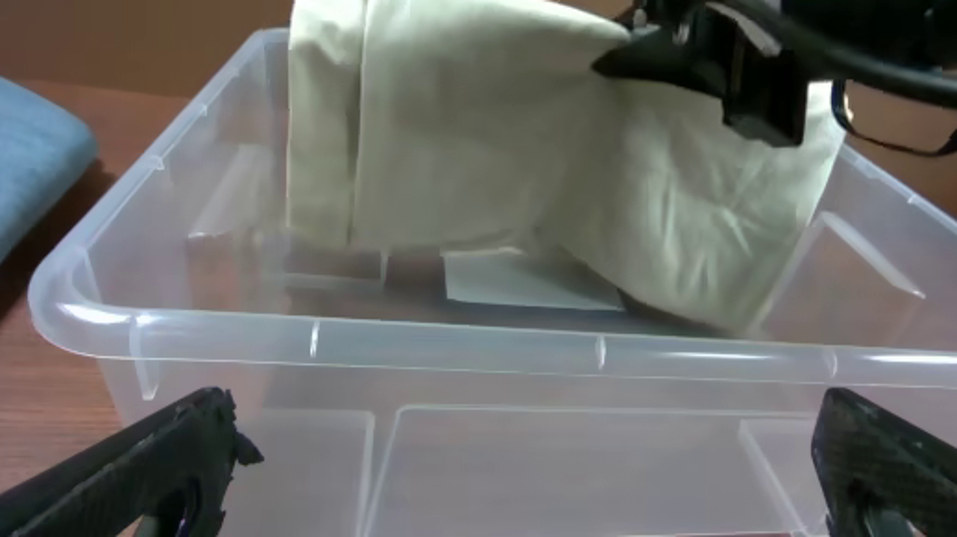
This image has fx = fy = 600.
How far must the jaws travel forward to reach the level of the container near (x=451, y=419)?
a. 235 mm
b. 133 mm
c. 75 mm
c. 75 mm
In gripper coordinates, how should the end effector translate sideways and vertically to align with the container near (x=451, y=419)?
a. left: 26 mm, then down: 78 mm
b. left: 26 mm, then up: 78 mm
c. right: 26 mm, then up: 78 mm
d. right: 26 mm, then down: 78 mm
a. left: 26 mm, then down: 78 mm
